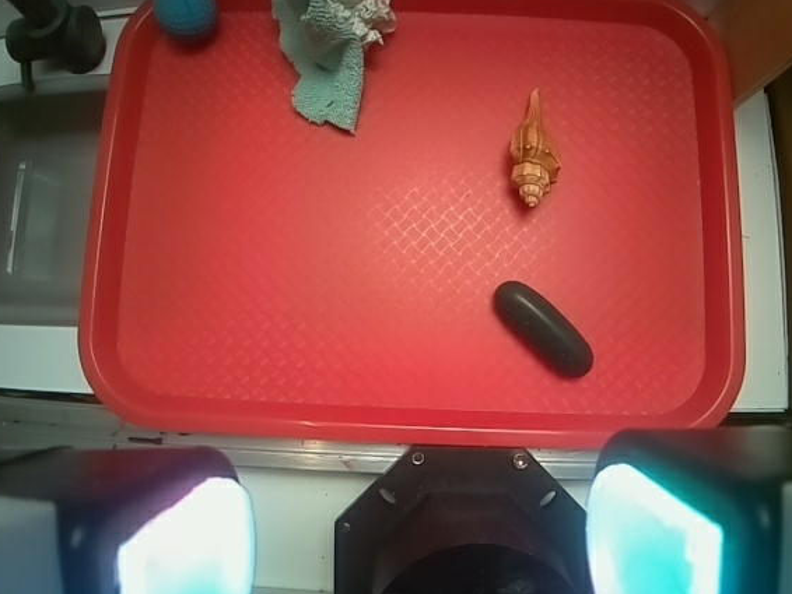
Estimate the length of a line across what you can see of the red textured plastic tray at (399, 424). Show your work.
Real span ≈ 41.1 cm
Edge pixels: (94, 196), (739, 223)
Span in the image = √((739 - 94)² + (223 - 196)²) = 646 px
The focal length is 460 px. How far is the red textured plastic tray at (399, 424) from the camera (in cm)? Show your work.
Distance from the camera = focal length × real span / span in the image = 460 × 41.1 / 646 = 29.3 cm
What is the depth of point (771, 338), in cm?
28.8
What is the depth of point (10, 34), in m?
0.28
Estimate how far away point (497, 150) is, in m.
0.30
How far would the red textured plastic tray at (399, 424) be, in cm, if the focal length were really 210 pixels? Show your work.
Distance from the camera = focal length × real span / span in the image = 210 × 41.1 / 646 = 13.4 cm
